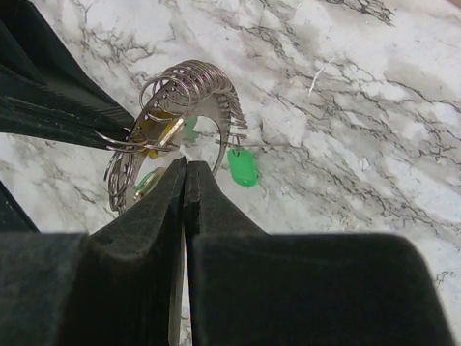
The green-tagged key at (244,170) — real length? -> 1.2 inches
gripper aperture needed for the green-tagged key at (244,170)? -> 0.9 inches
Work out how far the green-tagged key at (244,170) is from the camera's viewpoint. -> 12.9 inches
